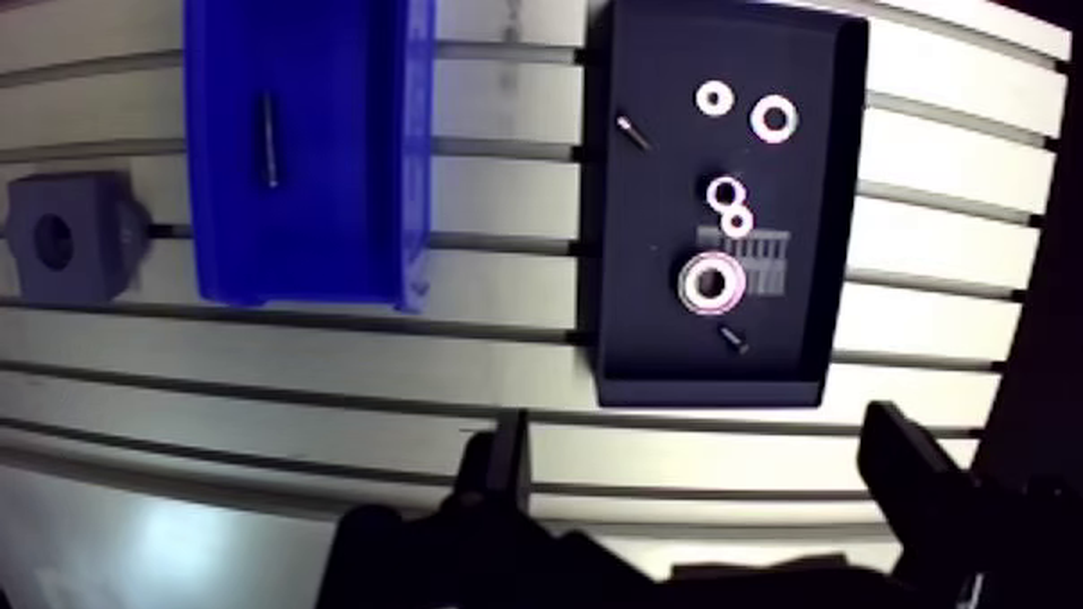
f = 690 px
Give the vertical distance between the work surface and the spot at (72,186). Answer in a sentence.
It's 0.9 in up.

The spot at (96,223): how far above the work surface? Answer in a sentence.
Its height is 1.0 in.

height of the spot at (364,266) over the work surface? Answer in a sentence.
It's 0.7 in up.

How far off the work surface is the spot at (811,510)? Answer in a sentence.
It's 0.0 in up.

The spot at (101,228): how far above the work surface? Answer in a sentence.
It's 0.9 in up.

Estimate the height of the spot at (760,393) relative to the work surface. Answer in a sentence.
Its height is 1.1 in.

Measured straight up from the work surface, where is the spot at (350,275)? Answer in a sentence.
It's 1.0 in up.

